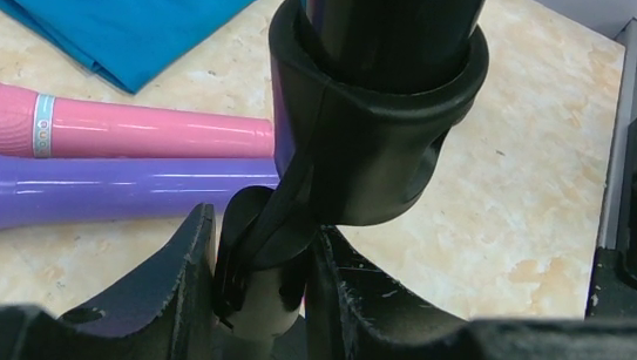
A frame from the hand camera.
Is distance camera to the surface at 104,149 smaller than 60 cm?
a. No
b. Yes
b.

